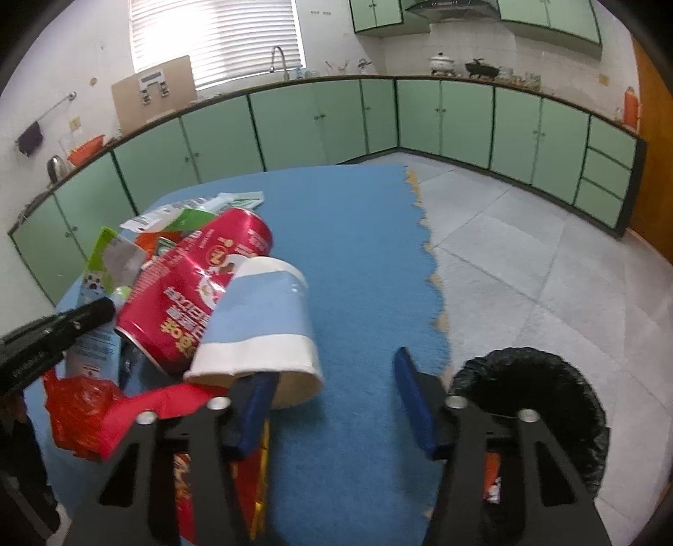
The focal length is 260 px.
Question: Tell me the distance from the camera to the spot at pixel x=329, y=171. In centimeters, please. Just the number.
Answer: 38.3

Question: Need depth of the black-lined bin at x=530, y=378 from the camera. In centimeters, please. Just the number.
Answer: 32.9

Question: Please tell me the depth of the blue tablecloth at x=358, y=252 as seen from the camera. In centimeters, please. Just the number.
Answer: 21.2

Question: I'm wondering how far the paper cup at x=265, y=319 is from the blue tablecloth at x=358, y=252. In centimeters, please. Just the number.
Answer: 11.5

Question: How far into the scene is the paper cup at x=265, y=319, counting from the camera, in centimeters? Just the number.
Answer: 11.8

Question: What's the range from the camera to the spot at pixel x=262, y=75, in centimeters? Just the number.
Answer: 153.5

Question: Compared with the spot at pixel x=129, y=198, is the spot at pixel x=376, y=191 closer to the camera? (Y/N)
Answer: Y

